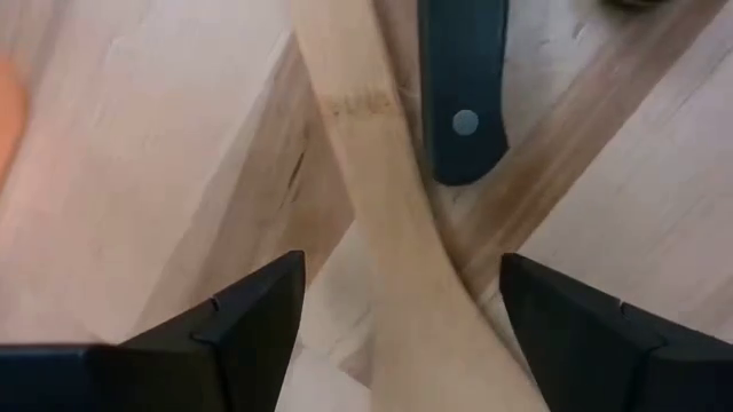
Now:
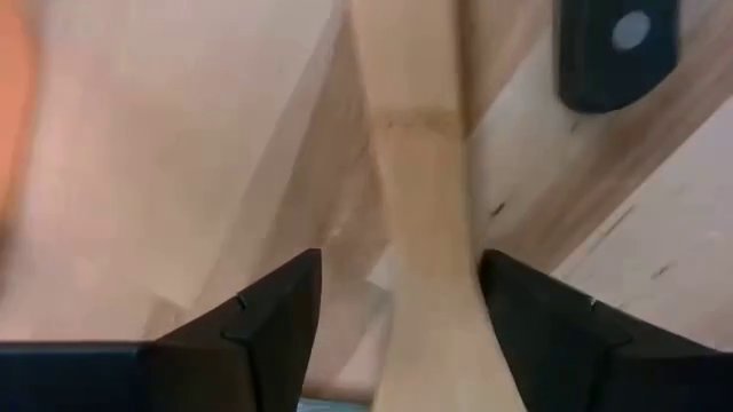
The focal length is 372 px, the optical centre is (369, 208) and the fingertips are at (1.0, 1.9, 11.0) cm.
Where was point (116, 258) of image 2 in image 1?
[58, 289]
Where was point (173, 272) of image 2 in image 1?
[108, 305]
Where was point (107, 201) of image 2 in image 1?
[59, 236]
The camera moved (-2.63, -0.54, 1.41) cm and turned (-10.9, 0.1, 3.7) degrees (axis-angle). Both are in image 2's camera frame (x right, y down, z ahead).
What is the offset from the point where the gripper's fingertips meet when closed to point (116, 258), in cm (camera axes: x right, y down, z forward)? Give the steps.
Same point in image 1: (58, 289)
Lens distortion: small
Corrected for the turn = (58, 289) rotated by (10.9, -0.1, -3.7) degrees = (69, 236)
Shift in x = 69 − 116 = -47 px
Pixels from centre = 69 − 369 = -300 px
Depth = (focal length × move right − pixels from centre × move ahead) ÷ shift = (372 × (-2.63) − (-300) × 1.41) ÷ (-47) = (-978.36 − (-423)) ÷ (-47) = -555.36 ÷ (-47) = 11.8 cm
Right of the camera = (x − centre x) × depth ÷ focal length = (116 − 369) × 11.8 ÷ 372 = -8.0 cm
Down from the camera = (y − centre y) × depth ÷ focal length = (258 − 208) × 11.8 ÷ 372 = 1.6 cm
Offset = (right, down, depth) − fingertips = (-8.0, 1.6, 11.8) − (1.0, 1.9, 11.0) = (-9.0, -0.3, 0.8) cm
Between the fingers? no
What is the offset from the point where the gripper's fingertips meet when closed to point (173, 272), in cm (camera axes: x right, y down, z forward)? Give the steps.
Same point in image 1: (108, 305)
Lens distortion: small
Corrected for the turn = (108, 305) rotated by (10.9, -0.1, -3.7) degrees = (120, 248)
Shift in x = 120 − 173 = -53 px
Pixels from centre = 120 − 369 = -249 px
Depth = (focal length × move right − pixels from centre × move ahead) ÷ shift = (372 × (-2.63) − (-249) × 1.41) ÷ (-53) = (-978.36 − (-351.09)) ÷ (-53) = -627.27 ÷ (-53) = 11.8 cm
Right of the camera = (x − centre x) × depth ÷ focal length = (173 − 369) × 11.8 ÷ 372 = -6.2 cm
Down from the camera = (y − centre y) × depth ÷ focal length = (272 − 208) × 11.8 ÷ 372 = 2.0 cm
Offset = (right, down, depth) − fingertips = (-6.2, 2.0, 11.8) − (1.0, 1.9, 11.0) = (-7.2, 0.1, 0.8) cm
Between the fingers? no
